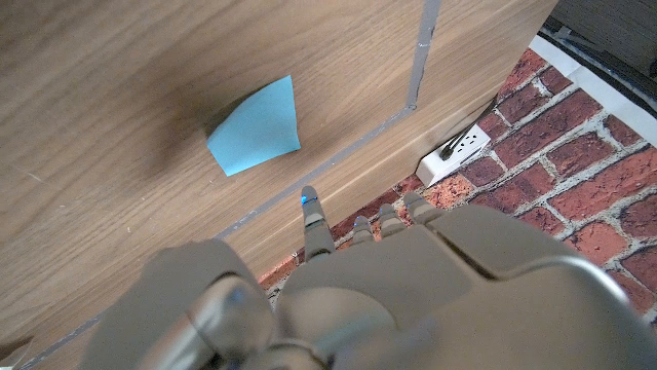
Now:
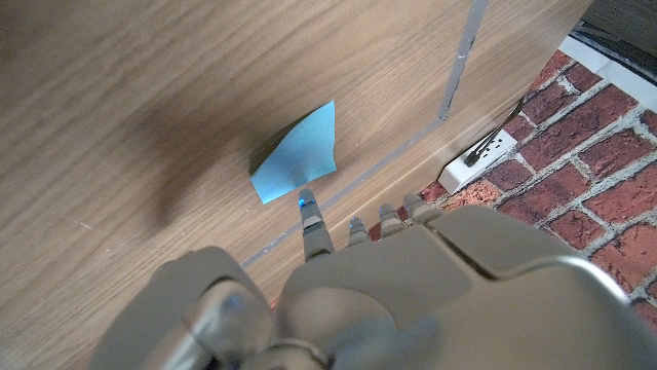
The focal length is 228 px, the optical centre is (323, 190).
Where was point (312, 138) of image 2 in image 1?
[271, 112]
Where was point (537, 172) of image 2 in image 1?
[509, 169]
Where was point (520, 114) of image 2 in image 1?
[497, 113]
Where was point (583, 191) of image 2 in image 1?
[549, 189]
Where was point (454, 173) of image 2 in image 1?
[429, 165]
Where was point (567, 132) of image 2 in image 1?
[538, 132]
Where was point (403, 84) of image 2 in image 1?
[364, 67]
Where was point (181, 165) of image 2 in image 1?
[133, 125]
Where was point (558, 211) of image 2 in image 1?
[525, 207]
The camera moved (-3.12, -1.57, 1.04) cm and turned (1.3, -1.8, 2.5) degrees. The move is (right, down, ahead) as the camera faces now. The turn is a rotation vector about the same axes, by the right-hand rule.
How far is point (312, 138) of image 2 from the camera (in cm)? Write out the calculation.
In image 1: (271, 112)
Lens distortion: small
With the camera's turn undone = (271, 112) rotated by (-1.3, 1.8, -2.5) degrees = (276, 120)
Parallax in x = 276 - 312 = -36 px
Pixels from centre = 276 - 323 = -47 px
Depth = (focal length * move right - pixels from centre * move ahead) / parallax = (228 * (-3.12) - (-47) * 1.04) / (-36) = (-711.36 - (-48.88)) / (-36) = -662.48 / (-36) = 18.4 cm
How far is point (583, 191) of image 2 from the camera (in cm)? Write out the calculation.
In image 1: (549, 189)
Lens distortion: small
With the camera's turn undone = (549, 189) rotated by (-1.3, 1.8, -2.5) degrees = (563, 184)
Parallax in x = 563 - 583 = -20 px
Pixels from centre = 563 - 323 = 240 px
Depth = (focal length * move right - pixels from centre * move ahead) / parallax = (228 * (-3.12) - 240 * 1.04) / (-20) = (-711.36 - 249.6) / (-20) = -960.96 / (-20) = 48.0 cm
